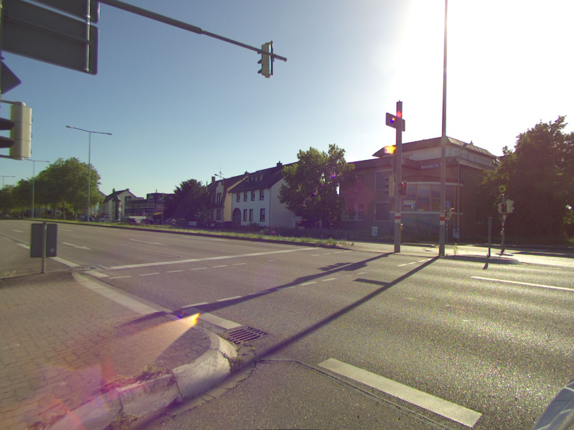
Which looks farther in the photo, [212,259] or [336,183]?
[336,183]

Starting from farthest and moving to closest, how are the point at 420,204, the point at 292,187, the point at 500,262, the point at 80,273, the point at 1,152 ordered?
the point at 292,187, the point at 420,204, the point at 500,262, the point at 80,273, the point at 1,152

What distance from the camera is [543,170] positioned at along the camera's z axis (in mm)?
33822

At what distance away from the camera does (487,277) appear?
8.53 meters

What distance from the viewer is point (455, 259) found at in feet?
39.0

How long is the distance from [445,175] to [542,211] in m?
10.6

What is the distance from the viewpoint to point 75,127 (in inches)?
1782

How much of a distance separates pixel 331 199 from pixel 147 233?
2263 centimetres

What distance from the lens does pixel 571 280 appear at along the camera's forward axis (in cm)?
820

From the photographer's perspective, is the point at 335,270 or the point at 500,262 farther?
the point at 500,262

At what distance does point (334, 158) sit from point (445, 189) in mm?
13299

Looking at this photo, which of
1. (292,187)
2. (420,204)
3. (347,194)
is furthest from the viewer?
(292,187)

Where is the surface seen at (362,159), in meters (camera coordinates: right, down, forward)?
(9.97, -7.07, 46.98)

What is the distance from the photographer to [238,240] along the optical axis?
19.6 meters

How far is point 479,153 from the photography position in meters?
49.1

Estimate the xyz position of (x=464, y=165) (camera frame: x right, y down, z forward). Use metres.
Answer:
(21.06, -5.63, 42.06)

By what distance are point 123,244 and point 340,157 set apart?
3131 cm

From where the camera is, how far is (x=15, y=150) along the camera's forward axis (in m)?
5.73

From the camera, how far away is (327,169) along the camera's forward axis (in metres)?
43.2

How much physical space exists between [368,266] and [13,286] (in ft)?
27.6

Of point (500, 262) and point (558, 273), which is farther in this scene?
point (500, 262)

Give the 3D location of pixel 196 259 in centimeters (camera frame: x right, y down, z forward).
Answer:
(-300, 140, 1176)

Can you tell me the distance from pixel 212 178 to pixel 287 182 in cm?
3051
